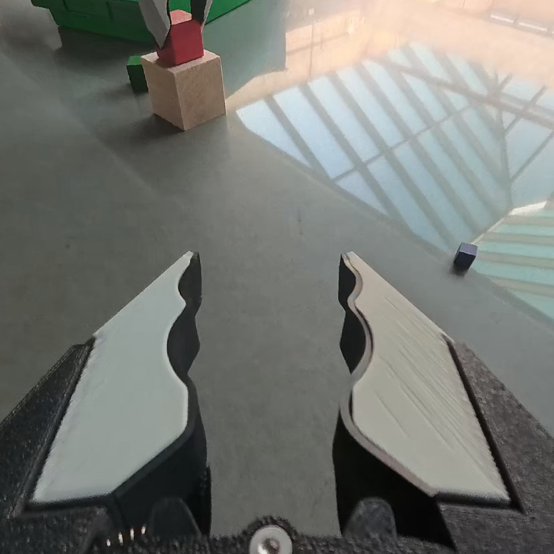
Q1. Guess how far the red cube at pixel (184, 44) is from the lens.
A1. 33.5 cm

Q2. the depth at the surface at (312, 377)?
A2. 20.0 cm

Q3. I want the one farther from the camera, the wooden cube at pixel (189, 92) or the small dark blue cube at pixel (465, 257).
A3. the wooden cube

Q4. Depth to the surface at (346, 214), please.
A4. 28.7 cm

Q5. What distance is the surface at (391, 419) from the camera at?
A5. 7.3 cm

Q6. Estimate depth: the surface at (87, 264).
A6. 25.5 cm

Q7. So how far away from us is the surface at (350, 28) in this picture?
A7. 54.7 cm

